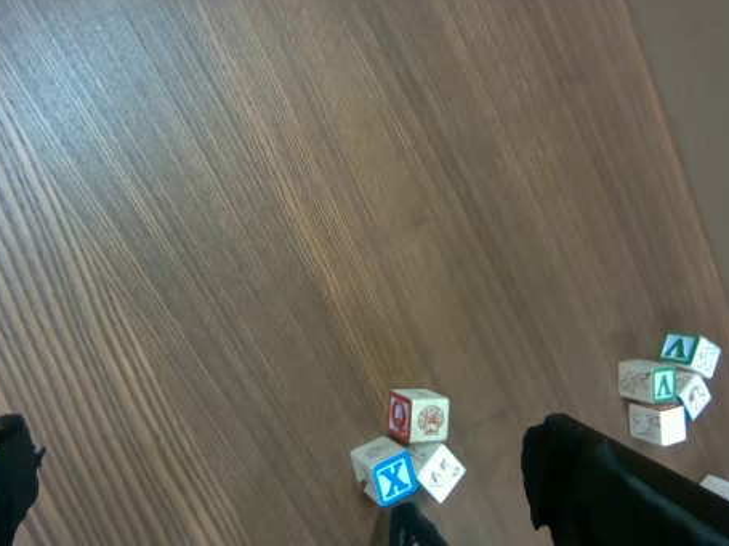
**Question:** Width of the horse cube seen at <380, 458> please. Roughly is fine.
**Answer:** 4 cm

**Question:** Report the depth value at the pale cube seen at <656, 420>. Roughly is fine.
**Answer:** 44 cm

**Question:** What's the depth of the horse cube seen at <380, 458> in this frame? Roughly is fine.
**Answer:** 34 cm

